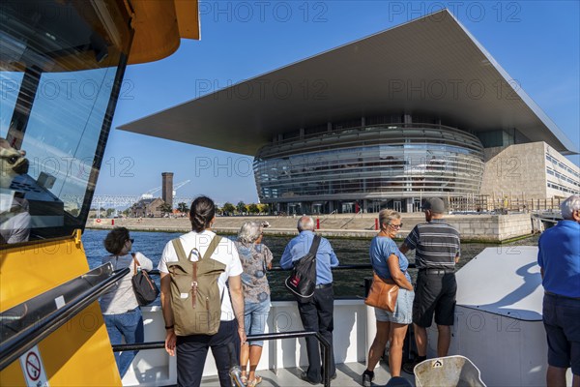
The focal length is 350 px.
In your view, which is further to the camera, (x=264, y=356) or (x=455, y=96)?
(x=455, y=96)

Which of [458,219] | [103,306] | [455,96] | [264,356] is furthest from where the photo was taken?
[455,96]

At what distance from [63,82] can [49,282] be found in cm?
84

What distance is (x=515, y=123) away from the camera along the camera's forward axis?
52.5 m

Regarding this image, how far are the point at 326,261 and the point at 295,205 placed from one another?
167 ft

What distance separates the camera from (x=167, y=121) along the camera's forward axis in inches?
2058

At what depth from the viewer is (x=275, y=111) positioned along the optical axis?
48188mm

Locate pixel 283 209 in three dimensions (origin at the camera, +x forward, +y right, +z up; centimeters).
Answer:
(5669, -102, -258)

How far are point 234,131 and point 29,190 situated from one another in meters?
58.2

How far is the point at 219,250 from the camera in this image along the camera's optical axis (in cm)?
193

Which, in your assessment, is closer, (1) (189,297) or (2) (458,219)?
(1) (189,297)

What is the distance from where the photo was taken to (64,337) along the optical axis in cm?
140

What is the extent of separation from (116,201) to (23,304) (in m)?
87.8

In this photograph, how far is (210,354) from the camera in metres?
3.10

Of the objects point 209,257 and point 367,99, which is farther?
point 367,99

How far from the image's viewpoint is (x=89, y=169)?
6.15ft

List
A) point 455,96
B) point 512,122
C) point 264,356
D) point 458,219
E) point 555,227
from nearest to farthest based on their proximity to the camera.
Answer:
1. point 555,227
2. point 264,356
3. point 458,219
4. point 455,96
5. point 512,122

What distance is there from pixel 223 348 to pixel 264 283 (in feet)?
3.10

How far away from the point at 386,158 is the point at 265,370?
4429 centimetres

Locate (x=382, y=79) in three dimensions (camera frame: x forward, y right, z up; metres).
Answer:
(38.06, 10.04, 12.35)

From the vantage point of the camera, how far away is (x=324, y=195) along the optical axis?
49.8 m

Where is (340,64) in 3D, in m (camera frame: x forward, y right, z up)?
(34.81, 5.05, 12.83)

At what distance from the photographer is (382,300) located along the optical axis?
281 centimetres
